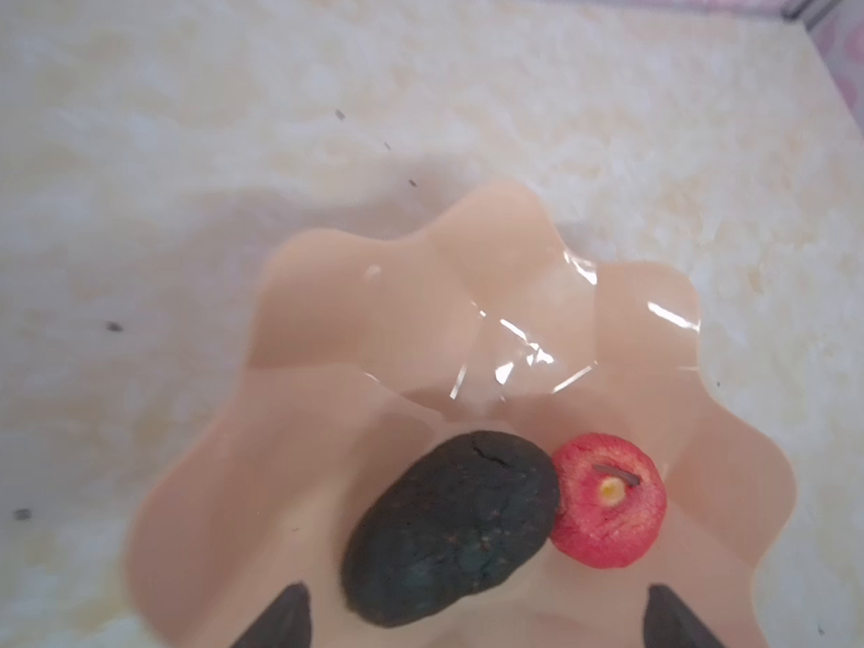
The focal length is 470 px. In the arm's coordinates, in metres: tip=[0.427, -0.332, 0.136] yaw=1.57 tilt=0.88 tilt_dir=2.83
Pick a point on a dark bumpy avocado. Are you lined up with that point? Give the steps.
Dark bumpy avocado: pixel (460, 521)
Spot straight below the gripper: (397, 581)
Error right in the picture ≈ 0.020 m
Error up in the picture ≈ 0.018 m
Picture right, in the arm's axes = (cos(yaw), sin(yaw)) = (cos(1.57), sin(1.57)) = (0.001, 1.000)
Picture up, in the arm's axes = (-sin(yaw), cos(yaw)) = (-1.000, 0.001)
Move = error right × picture right + error up × picture up = 0.020 × (0.001, 1.000) + 0.018 × (-1.000, 0.001) = (-0.018, 0.020) m
Goal = tip + move = (0.427, -0.332) + (-0.018, 0.020) = (0.409, -0.312) m
Distance to move = √((-0.018)² + 0.020²) = 0.027 m
Lined up (within 0.02 m)? 0.027 ≥ 0.02, so no
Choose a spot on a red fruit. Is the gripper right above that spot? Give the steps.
Red fruit: pixel (613, 492)
Spot straight below the gripper: (397, 581)
Error right in the picture ≈ 0.085 m
Error up in the picture ≈ 0.028 m
Picture right, in the arm's axes = (cos(yaw), sin(yaw)) = (cos(1.57), sin(1.57)) = (0.001, 1.000)
Picture up, in the arm's axes = (-sin(yaw), cos(yaw)) = (-1.000, 0.001)
Move = error right × picture right + error up × picture up = 0.085 × (0.001, 1.000) + 0.028 × (-1.000, 0.001) = (-0.028, 0.085) m
Goal = tip + move = (0.427, -0.332) + (-0.028, 0.085) = (0.399, -0.247) m
Distance to move = √((-0.028)² + 0.085²) = 0.089 m
Lined up (within 0.02 m)? 0.089 ≥ 0.02, so no
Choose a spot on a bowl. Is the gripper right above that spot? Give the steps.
Bowl: pixel (428, 336)
Spot straight below the gripper: (397, 581)
Error right in the picture ≈ 0.015 m
Error up in the picture ≈ 0.096 m
Picture right, in the arm's axes = (cos(yaw), sin(yaw)) = (cos(1.57), sin(1.57)) = (0.001, 1.000)
Picture up, in the arm's axes = (-sin(yaw), cos(yaw)) = (-1.000, 0.001)
Move = error right × picture right + error up × picture up = 0.015 × (0.001, 1.000) + 0.096 × (-1.000, 0.001) = (-0.096, 0.015) m
Goal = tip + move = (0.427, -0.332) + (-0.096, 0.015) = (0.331, -0.317) m
Distance to move = √((-0.096)² + 0.015²) = 0.097 m
Lined up (within 0.02 m)? 0.097 ≥ 0.02, so no
